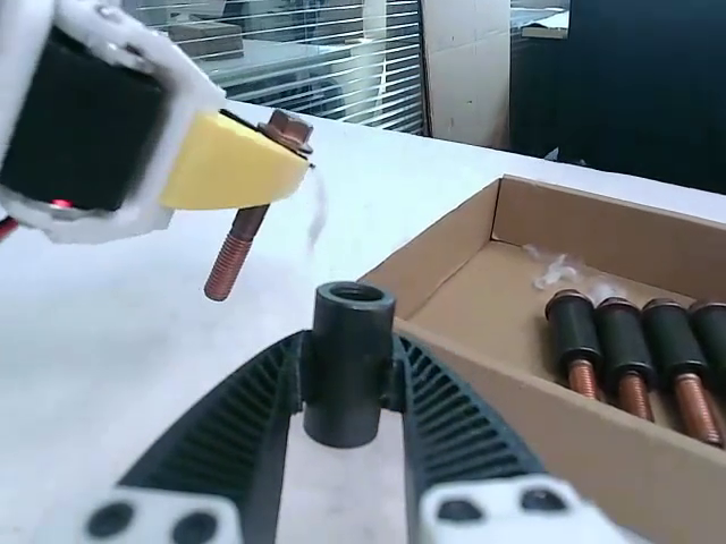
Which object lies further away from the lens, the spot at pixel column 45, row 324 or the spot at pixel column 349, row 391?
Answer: The spot at pixel column 45, row 324
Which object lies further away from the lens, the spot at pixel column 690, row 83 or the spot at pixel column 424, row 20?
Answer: The spot at pixel column 424, row 20
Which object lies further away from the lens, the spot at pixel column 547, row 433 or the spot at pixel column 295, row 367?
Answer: The spot at pixel column 547, row 433
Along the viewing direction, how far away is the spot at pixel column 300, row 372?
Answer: Around 11.6 centimeters
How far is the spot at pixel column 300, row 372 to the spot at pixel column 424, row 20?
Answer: Around 134.1 centimeters
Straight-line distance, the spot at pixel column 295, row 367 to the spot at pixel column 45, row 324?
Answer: Around 19.3 centimeters
